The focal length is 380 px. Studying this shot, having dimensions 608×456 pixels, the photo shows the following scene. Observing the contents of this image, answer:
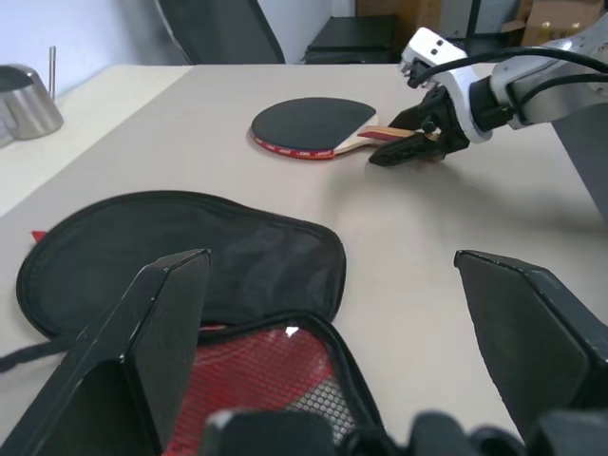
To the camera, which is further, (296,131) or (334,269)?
(296,131)

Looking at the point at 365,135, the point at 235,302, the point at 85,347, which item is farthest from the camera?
the point at 365,135

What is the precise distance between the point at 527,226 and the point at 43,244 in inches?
18.39

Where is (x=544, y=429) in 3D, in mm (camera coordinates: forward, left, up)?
(51, -34, -28)

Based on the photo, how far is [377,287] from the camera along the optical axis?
30.1 centimetres

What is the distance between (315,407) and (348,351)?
1.64 inches

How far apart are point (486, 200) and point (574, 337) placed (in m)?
0.346

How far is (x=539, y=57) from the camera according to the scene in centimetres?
30.4

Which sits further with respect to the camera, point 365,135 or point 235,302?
point 365,135

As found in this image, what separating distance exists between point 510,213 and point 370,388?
8.99 inches

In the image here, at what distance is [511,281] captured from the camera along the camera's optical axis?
79 mm

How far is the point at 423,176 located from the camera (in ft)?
1.376

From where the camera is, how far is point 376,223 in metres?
0.364

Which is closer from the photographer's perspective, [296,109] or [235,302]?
[235,302]

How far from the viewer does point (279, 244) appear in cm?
33.9

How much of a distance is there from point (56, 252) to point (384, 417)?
331mm

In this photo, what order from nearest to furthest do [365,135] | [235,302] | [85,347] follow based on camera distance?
1. [85,347]
2. [235,302]
3. [365,135]

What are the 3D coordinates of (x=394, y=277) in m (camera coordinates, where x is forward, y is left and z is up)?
(0.307, -0.076, -0.043)

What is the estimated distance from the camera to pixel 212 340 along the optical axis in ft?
0.848

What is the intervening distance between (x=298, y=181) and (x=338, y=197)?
0.184 ft

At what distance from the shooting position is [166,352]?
71 mm

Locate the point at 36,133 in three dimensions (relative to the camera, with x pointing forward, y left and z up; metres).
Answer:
(0.631, 0.448, 0.155)

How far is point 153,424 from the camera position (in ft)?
0.212
